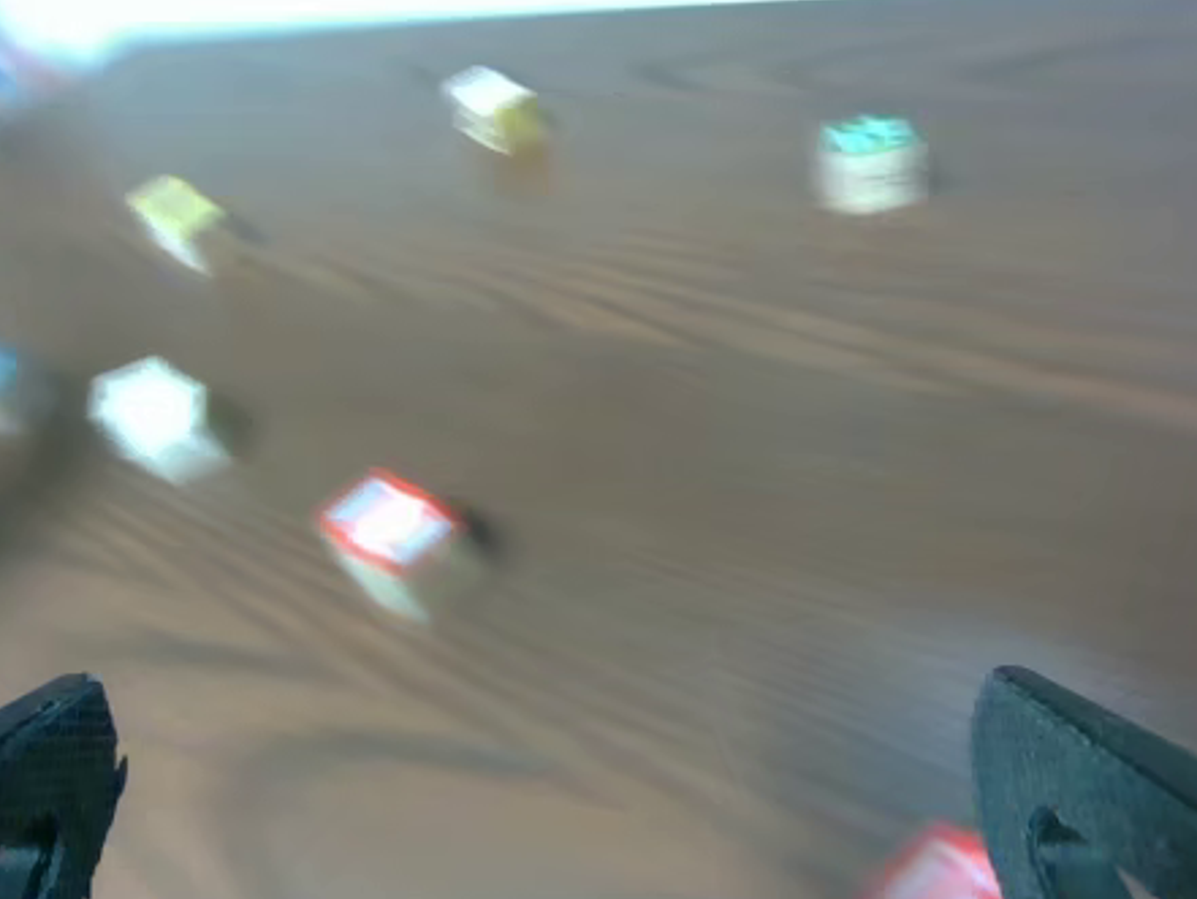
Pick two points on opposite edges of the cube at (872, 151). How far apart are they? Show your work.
Actual size ≈ 4.1 cm
Endpoints: (872, 118), (872, 213)
Size in pixels = 213 − 118 = 95 px
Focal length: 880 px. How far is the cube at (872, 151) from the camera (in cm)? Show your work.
Depth = focal length × actual size / size in pixels = 880 × 4.1 / 95 = 38.0 cm
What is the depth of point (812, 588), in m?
0.27
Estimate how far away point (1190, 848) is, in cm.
6.2
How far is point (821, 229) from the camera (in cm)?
39.4
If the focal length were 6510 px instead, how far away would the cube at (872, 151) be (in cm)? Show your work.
Depth = focal length × actual size / size in pixels = 6510 × 4.1 / 95 = 281.0 cm
